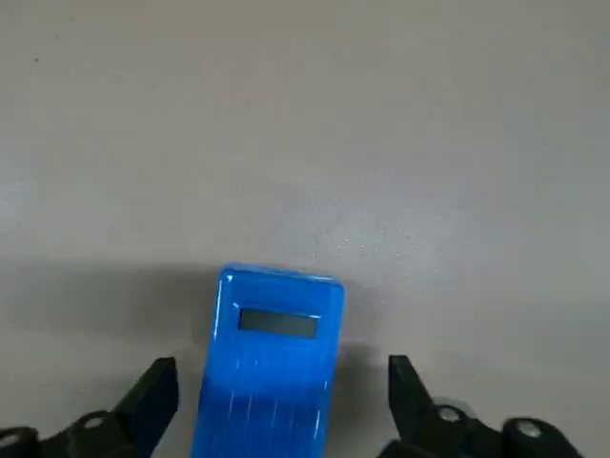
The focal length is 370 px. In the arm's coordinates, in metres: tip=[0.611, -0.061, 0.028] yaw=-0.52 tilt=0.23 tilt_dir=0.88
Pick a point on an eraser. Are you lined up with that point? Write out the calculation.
Eraser: pixel (271, 358)
Spot straight below the gripper: (286, 360)
Offset right in the picture: about -0.006 m
Offset up in the picture: about 0.004 m
Picture right, in the arm's axes = (cos(yaw), sin(yaw)) = (cos(-0.52), sin(-0.52)) = (0.868, -0.497)
Picture up, in the arm's axes = (-sin(yaw), cos(yaw)) = (0.497, 0.868)
Move = offset right * picture right + offset up * picture up = -0.006 * (0.868, -0.497) + 0.004 * (0.497, 0.868) = (-0.003, 0.006) m
New position = tip + move = (0.611, -0.061) + (-0.003, 0.006) = (0.608, -0.055) m
Distance to move = sqrt((-0.003)^2 + 0.006^2) = 0.007 m
Lined up (within 0.02 m)? 0.007 < 0.02, so yes
